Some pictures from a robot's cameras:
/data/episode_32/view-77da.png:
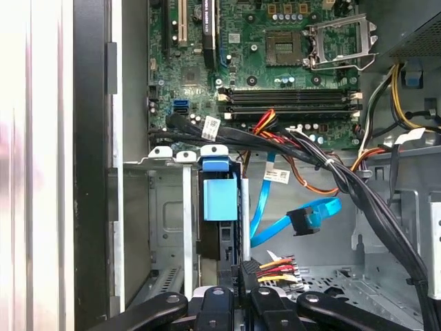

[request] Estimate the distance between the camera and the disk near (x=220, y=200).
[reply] About 6.9 inches.
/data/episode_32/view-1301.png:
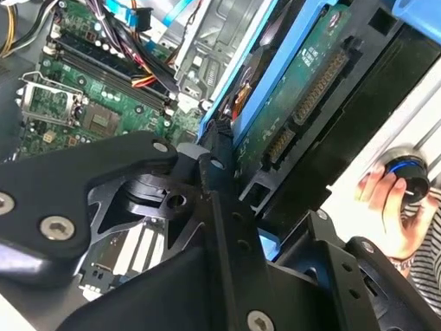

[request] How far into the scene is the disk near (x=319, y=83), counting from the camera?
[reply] It's 4.4 inches away.
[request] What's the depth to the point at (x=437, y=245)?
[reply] The depth is 27.5 inches.
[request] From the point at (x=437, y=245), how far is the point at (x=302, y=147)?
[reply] That's roughly 29.3 inches.
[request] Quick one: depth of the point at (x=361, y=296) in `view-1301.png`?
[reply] Maybe 3.2 inches.
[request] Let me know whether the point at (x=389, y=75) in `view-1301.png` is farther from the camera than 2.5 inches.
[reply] Yes.
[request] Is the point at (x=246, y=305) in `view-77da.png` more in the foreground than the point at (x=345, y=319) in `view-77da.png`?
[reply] No.
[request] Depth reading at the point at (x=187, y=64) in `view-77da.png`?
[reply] About 12.5 inches from the camera.
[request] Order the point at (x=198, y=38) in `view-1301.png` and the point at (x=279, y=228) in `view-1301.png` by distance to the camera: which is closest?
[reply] The point at (x=279, y=228) in `view-1301.png` is nearer the lens.
